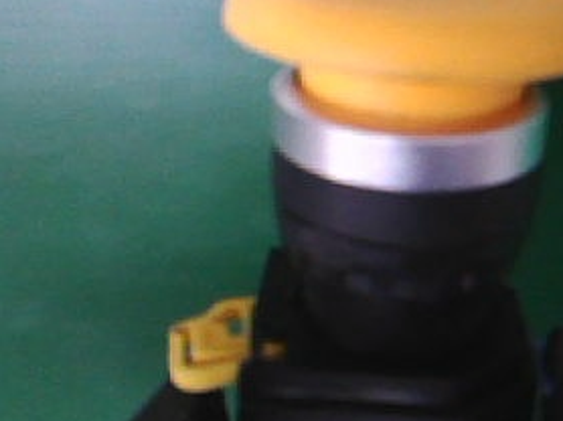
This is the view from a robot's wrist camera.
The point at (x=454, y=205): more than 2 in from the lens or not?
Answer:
Yes
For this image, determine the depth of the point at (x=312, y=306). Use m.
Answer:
0.110
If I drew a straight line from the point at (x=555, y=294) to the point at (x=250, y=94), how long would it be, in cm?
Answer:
6.3
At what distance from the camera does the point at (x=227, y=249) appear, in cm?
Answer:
17.4
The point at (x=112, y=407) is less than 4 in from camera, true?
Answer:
No
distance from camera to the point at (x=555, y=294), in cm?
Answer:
17.1
